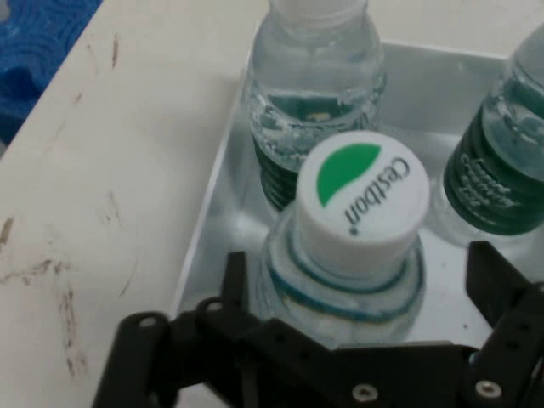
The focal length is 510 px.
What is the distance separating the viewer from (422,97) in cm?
30.4

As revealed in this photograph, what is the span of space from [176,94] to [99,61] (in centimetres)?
6.7

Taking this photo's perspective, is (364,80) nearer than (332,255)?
No

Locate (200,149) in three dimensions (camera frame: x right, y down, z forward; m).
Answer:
(-0.048, -0.036, 0.342)

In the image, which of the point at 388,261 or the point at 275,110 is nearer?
the point at 388,261

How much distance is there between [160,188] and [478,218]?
0.625 feet

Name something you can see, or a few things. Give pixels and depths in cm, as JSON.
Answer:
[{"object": "bottle", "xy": [314, 93], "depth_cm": 19.3}]

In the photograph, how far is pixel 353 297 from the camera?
0.148 meters

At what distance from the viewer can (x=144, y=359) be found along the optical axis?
0.114m

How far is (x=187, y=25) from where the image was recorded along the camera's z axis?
38.8 centimetres

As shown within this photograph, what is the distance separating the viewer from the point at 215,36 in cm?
38.2

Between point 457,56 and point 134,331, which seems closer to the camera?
point 134,331

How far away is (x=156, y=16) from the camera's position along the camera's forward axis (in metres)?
0.393

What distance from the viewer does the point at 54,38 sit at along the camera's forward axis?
444 mm

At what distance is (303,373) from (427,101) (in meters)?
0.242

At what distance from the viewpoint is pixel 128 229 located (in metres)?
0.320

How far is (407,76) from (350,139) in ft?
0.601

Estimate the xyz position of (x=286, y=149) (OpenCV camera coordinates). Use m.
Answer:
(0.006, -0.023, 0.215)
